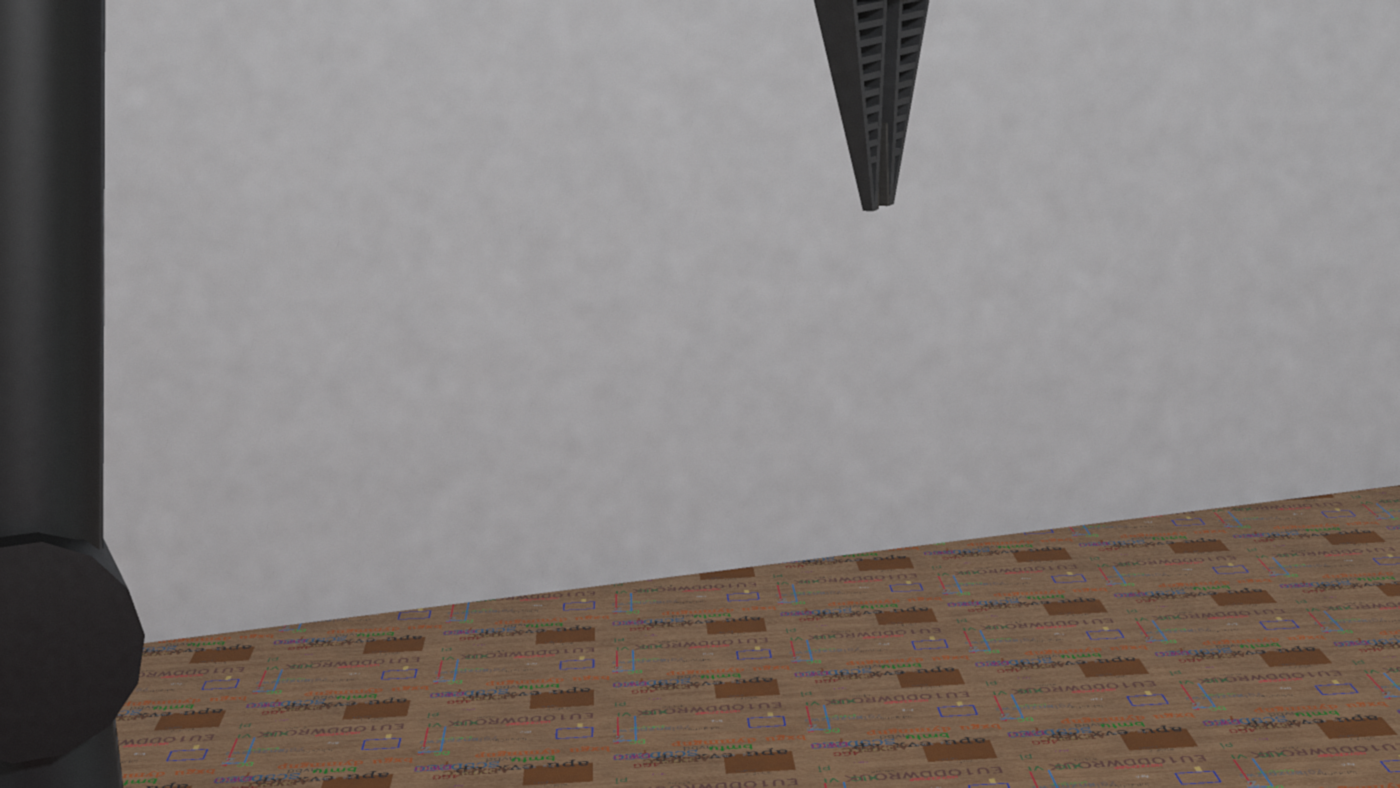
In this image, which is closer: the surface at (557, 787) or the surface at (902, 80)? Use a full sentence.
Of the surface at (557, 787) and the surface at (902, 80), the camera is closer to the surface at (902, 80).

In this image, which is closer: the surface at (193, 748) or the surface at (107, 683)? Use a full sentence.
Of the surface at (193, 748) and the surface at (107, 683), the camera is closer to the surface at (107, 683).

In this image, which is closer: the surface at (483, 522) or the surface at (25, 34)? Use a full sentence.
Of the surface at (483, 522) and the surface at (25, 34), the camera is closer to the surface at (25, 34).

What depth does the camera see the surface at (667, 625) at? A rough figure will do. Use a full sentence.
The camera sees the surface at (667, 625) at a depth of 12 feet.

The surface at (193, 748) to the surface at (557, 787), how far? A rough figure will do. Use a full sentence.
The direct distance between the surface at (193, 748) and the surface at (557, 787) works out to 2 feet.

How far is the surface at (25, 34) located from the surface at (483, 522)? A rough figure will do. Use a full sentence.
Taking depth into account, the surface at (25, 34) and the surface at (483, 522) are 10 feet apart.

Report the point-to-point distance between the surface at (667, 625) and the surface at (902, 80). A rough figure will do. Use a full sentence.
A string stretched from the surface at (667, 625) to the surface at (902, 80) would measure 8 feet.

